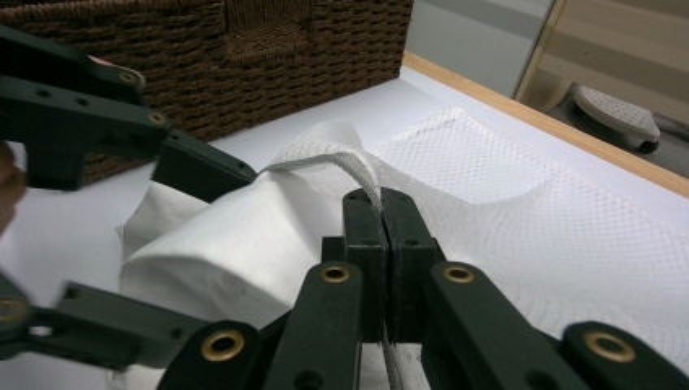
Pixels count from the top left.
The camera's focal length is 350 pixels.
Depth to the spot at (86, 70), please.
[A] 13.8 centimeters [B] 21.5 centimeters
[A]
I'm trying to figure out if the spot at (498, 28) or the spot at (590, 301) is closer to the camera. Which?
[A] the spot at (590, 301) [B] the spot at (498, 28)
[A]
Need the farther of the spot at (82, 109) and the spot at (662, 34) from the camera.
[A] the spot at (82, 109) [B] the spot at (662, 34)
[B]
I wonder if the spot at (472, 205) is further away from the camera than the spot at (428, 98).
[A] No [B] Yes
[A]
How far off is the spot at (428, 98) from the spot at (590, 301)?
[A] 5.8 centimeters [B] 12.4 centimeters [C] 26.5 centimeters
[C]
What distance is there between the spot at (662, 34) and the spot at (472, 205)?
[A] 45.6 centimeters [B] 119.4 centimeters [C] 28.2 centimeters [D] 73.7 centimeters
[B]
Determine the distance from the spot at (82, 109) to the spot at (86, 70).
[A] 3.4 centimeters [B] 6.5 centimeters [C] 12.6 centimeters [D] 1.8 centimeters
[A]
